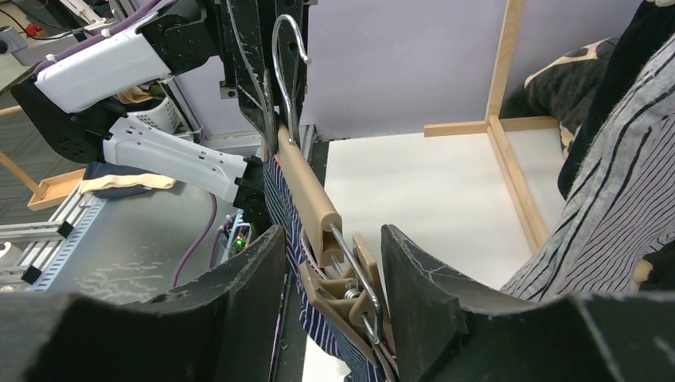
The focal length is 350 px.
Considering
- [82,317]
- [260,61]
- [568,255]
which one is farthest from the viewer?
[260,61]

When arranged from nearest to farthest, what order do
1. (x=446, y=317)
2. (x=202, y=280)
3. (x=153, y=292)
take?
(x=446, y=317), (x=202, y=280), (x=153, y=292)

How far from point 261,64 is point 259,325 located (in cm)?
20.8

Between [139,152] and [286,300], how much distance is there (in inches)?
12.20

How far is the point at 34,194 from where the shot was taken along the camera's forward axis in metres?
2.126

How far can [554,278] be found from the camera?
17.4cm

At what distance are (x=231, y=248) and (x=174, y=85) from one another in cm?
42.7

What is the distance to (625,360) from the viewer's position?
0.030 m

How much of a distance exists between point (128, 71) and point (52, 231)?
528 millimetres

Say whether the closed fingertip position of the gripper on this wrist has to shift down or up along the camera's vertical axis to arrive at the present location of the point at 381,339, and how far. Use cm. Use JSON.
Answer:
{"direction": "down", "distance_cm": 3.6}

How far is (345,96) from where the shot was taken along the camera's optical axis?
78.3 centimetres

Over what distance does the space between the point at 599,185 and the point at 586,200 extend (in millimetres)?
10

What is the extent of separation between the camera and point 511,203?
1.948ft

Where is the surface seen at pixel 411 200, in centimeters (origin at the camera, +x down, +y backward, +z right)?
(1.5, -63.8, 14.0)

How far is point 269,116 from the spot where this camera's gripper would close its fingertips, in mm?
135

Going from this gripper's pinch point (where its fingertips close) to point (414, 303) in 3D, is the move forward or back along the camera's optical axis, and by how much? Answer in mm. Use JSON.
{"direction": "back", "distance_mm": 63}

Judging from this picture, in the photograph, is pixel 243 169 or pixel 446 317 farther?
pixel 243 169

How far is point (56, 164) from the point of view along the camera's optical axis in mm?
2399

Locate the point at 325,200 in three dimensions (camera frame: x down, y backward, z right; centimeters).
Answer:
(0.4, -15.6, -0.4)

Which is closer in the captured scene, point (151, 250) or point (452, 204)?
point (452, 204)

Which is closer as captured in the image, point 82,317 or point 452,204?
point 82,317

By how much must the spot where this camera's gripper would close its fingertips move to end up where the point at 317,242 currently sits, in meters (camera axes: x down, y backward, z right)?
(0.006, -0.004, -0.007)

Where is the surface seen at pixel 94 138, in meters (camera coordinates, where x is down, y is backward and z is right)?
(-0.073, -0.468, -0.331)

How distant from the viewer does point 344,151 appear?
0.765 m

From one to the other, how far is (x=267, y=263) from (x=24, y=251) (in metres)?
0.880

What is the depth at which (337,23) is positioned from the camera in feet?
2.184

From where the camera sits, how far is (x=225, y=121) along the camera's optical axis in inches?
33.83
